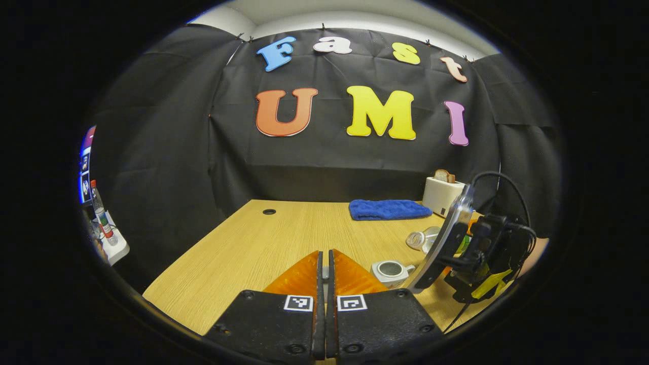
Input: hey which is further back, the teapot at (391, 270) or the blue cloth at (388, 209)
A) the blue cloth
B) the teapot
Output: A
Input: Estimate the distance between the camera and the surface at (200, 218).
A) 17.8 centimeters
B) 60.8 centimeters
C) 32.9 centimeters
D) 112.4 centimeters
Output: B
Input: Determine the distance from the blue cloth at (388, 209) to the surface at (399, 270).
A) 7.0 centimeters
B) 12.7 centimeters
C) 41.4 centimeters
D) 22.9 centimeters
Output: C
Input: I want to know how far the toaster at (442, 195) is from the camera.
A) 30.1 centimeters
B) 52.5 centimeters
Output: B
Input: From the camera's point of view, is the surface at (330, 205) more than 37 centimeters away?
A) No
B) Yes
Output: B
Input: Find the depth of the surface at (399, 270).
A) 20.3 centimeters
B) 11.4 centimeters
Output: A
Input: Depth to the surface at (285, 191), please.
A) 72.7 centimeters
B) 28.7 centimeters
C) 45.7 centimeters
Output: A
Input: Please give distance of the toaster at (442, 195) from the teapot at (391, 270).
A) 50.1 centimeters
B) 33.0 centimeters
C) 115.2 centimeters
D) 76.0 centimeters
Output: A
